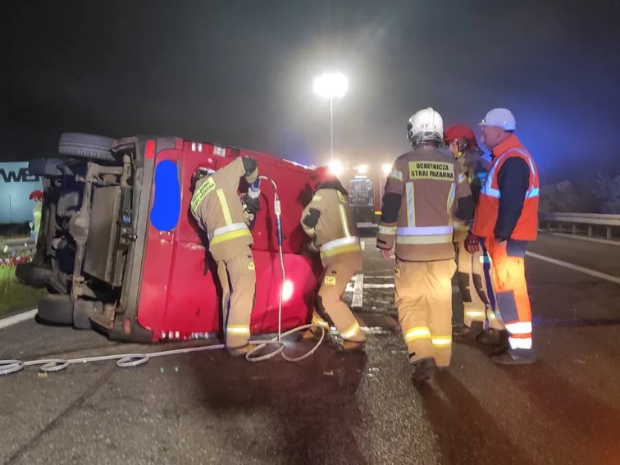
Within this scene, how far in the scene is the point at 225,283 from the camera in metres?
5.03

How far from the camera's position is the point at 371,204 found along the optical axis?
21.3m

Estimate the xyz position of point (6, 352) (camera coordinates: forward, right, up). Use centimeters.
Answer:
(498, -242, -96)

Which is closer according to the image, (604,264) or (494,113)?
(494,113)

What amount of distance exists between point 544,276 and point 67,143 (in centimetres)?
716

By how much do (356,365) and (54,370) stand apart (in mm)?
2122

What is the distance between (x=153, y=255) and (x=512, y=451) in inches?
116

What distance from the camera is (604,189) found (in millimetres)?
26116

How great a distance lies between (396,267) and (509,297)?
0.79 meters

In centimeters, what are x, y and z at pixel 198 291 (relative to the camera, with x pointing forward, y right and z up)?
(523, -91, -48)

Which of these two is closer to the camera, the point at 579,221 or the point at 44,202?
the point at 44,202

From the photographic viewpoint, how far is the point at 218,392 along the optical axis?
3974 millimetres

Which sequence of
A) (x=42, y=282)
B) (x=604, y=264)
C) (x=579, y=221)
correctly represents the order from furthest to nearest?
(x=579, y=221)
(x=604, y=264)
(x=42, y=282)

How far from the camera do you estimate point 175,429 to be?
331 centimetres

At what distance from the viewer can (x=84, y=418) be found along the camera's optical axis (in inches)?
135

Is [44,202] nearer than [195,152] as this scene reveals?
No

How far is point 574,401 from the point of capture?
3.82 meters

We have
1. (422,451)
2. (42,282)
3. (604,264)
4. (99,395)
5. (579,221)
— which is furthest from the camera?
(579,221)

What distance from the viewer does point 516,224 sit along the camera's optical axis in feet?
15.2

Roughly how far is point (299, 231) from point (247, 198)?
844 mm

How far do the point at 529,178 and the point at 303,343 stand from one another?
7.23 feet

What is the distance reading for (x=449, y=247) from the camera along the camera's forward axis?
458cm

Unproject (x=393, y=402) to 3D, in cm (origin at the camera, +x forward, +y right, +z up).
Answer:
(379, 48, -98)
